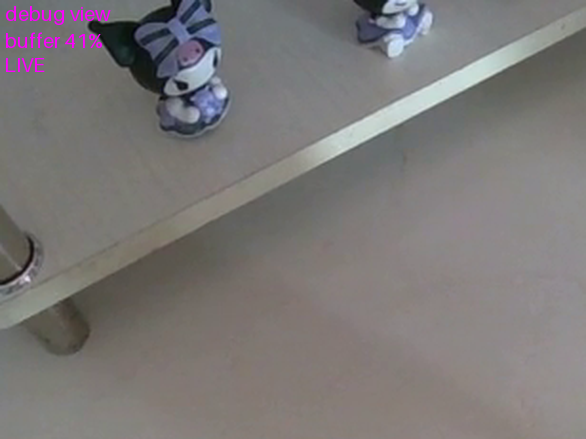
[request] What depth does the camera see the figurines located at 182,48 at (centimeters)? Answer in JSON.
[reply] {"estimate_cm": 29.9}
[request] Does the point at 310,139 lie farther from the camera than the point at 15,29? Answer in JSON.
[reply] {"estimate": false}
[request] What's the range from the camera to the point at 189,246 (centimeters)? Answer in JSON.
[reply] {"estimate_cm": 38.2}
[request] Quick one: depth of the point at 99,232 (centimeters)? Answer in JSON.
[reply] {"estimate_cm": 31.1}
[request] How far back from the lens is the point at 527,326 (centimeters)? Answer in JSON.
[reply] {"estimate_cm": 33.4}
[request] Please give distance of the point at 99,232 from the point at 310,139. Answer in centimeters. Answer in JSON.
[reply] {"estimate_cm": 9.6}
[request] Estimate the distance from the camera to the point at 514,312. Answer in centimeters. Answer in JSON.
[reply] {"estimate_cm": 33.9}
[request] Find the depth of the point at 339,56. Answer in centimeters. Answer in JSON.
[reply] {"estimate_cm": 35.5}
